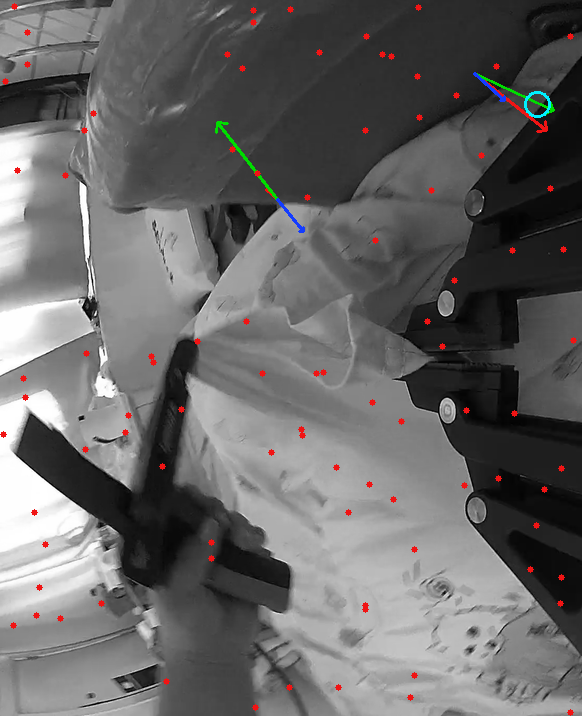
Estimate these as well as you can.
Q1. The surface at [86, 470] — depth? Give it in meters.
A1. About 0.135 metres.

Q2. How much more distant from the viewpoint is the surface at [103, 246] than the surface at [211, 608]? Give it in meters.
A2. About 1.140 metres.

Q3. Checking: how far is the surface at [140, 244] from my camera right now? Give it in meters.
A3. About 1.368 metres.

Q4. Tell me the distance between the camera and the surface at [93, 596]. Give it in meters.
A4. About 1.053 metres.

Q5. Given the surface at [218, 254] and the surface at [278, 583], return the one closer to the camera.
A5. The surface at [278, 583].

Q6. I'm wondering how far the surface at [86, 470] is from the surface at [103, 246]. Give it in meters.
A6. About 1.501 metres.

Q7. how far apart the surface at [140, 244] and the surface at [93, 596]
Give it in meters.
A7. About 1.805 metres.

